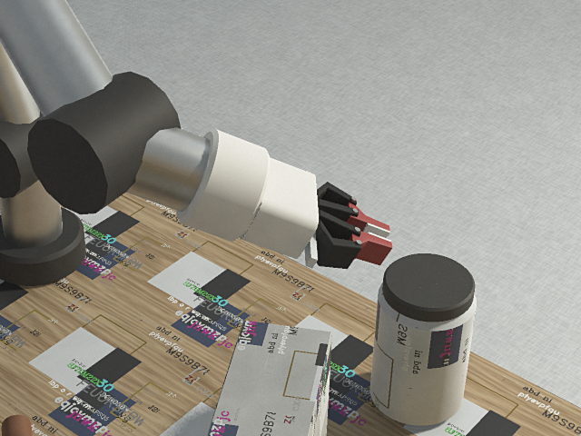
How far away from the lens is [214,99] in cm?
285.6

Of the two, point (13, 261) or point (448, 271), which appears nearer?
point (448, 271)

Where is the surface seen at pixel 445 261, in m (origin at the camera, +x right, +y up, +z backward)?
(0.131, -0.037, -1.030)

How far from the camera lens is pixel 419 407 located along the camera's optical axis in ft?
3.405

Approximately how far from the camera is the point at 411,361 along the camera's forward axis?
1009 millimetres

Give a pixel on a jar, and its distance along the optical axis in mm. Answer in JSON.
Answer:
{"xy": [422, 339], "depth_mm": 993}

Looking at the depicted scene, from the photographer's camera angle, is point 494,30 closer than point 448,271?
No

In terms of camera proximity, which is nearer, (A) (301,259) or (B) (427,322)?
(B) (427,322)

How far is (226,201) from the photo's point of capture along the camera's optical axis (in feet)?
2.860

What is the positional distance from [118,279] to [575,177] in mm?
1620

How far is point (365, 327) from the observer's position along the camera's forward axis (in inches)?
45.77

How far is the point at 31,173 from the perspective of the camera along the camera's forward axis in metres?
1.126

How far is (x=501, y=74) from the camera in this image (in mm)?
2985

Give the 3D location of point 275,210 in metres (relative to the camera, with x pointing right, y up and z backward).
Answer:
(-0.011, 0.006, -0.883)

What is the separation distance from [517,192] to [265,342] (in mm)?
1795

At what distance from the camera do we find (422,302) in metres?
0.984

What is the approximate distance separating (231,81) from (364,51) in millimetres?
370

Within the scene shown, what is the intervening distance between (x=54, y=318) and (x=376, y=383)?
324 mm
